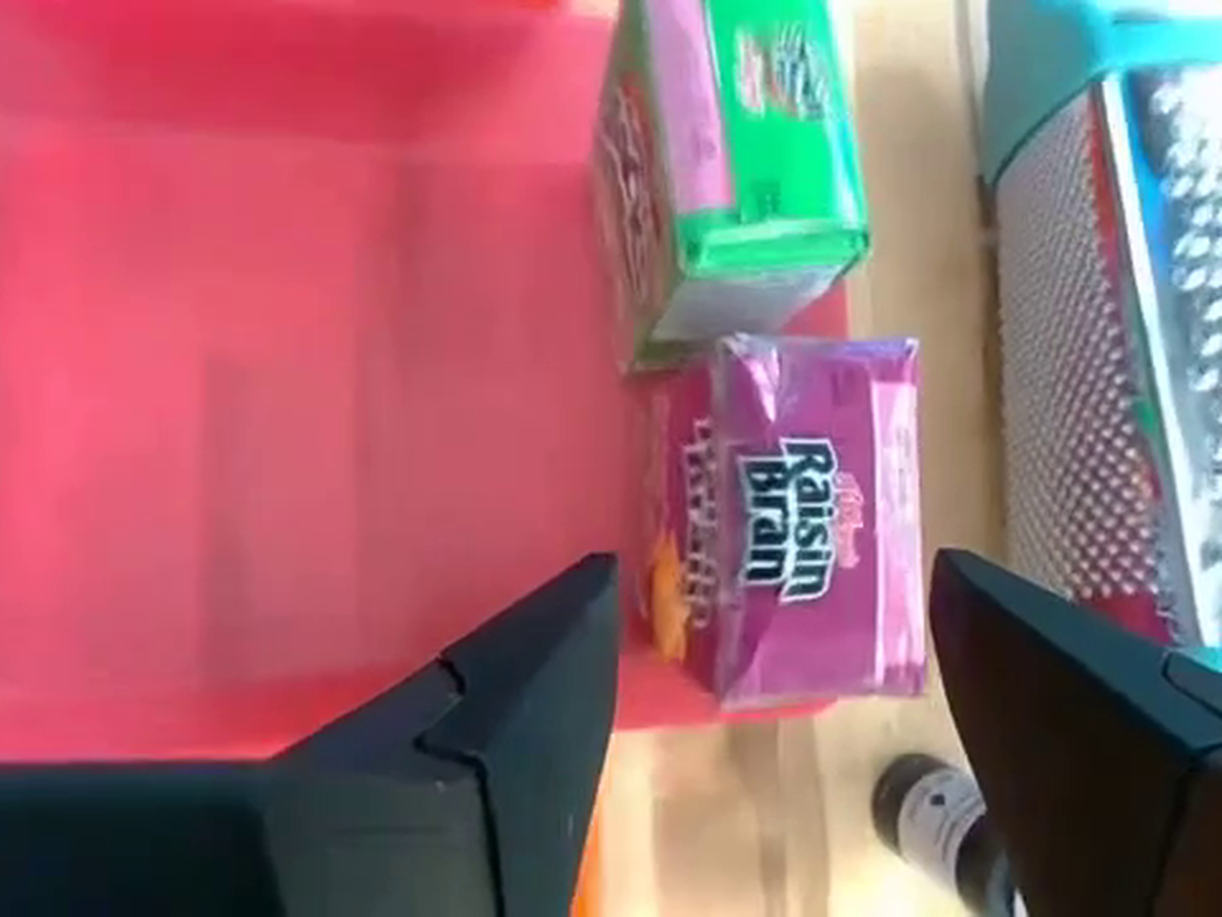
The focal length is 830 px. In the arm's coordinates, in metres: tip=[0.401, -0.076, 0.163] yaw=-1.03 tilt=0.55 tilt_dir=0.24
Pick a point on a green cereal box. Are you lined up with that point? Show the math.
Green cereal box: pixel (734, 164)
Where the gripper would land: (727, 592)
Error right in the image ≈ 0.000 m
Error up in the image ≈ 0.082 m
Image right, in the arm's axes = (cos(yaw), sin(yaw)) = (cos(-1.03), sin(-1.03)) = (0.515, -0.857)
Image up, in the arm's axes = (-sin(yaw), cos(yaw)) = (0.857, 0.515)
Move = error right * image right + error up * image up = 0.000 * (0.515, -0.857) + 0.082 * (0.857, 0.515) = (0.070, 0.042) m
Target = tip + move = (0.401, -0.076) + (0.070, 0.042) = (0.471, -0.034) m
Distance to move = sqrt(0.070^2 + 0.042^2) = 0.082 m
Lined up (within 0.02 m)? 0.082 >= 0.02, so no
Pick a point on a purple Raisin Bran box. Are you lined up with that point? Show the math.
Purple Raisin Bran box: pixel (795, 513)
Where the gripper would land: (727, 592)
Error right in the image ≈ 0.012 m
Error up in the image ≈ 0.015 m
Image right, in the arm's axes = (cos(yaw), sin(yaw)) = (cos(-1.03), sin(-1.03)) = (0.515, -0.857)
Image up, in the arm's axes = (-sin(yaw), cos(yaw)) = (0.857, 0.515)
Move = error right * image right + error up * image up = 0.012 * (0.515, -0.857) + 0.015 * (0.857, 0.515) = (0.019, -0.003) m
Target = tip + move = (0.401, -0.076) + (0.019, -0.003) = (0.420, -0.079) m
Distance to move = sqrt(0.019^2 + (-0.003)^2) = 0.019 m
Lined up (within 0.02 m)? 0.019 < 0.02, so yes
